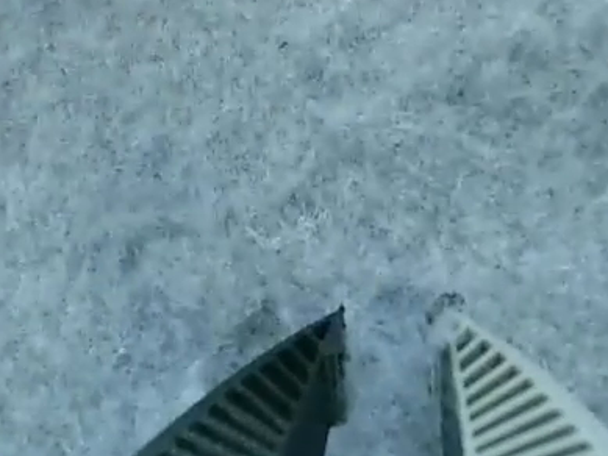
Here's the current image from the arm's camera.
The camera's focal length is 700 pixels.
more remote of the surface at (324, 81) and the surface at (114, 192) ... The surface at (114, 192)
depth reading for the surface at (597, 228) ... 11 centimeters
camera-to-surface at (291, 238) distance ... 14 centimeters
